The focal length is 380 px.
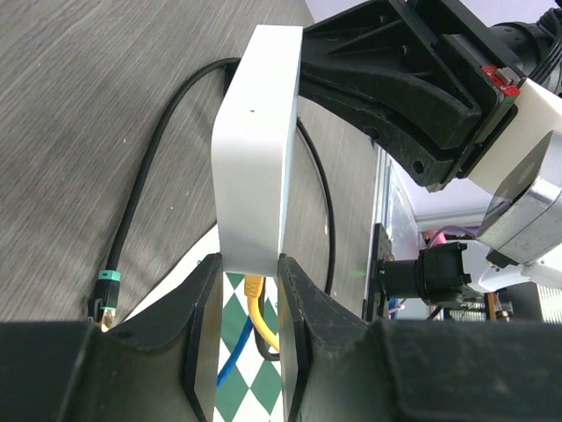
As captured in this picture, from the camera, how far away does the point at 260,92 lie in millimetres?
125

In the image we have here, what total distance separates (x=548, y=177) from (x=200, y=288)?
0.435ft

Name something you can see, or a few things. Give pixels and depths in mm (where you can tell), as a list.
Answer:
- switch [255,149]: 112 mm
- yellow cable [254,309]

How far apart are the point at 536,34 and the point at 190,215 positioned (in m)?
0.241

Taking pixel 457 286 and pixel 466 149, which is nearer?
pixel 466 149

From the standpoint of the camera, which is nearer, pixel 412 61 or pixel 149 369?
pixel 149 369

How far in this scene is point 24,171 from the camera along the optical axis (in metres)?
0.187

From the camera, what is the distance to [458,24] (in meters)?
0.196

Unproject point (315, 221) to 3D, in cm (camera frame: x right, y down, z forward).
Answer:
(4.3, 1.4, 48.5)

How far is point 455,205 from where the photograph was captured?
3.055ft

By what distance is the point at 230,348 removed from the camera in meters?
0.307

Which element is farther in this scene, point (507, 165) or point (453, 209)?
point (453, 209)

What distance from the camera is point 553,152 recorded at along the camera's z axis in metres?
0.153

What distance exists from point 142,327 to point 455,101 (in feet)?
0.538

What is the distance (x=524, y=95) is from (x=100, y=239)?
0.756ft

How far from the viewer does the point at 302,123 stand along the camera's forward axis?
1.614ft

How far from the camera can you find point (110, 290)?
0.691 feet

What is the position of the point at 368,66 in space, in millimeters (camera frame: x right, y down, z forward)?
(45, -75, 200)
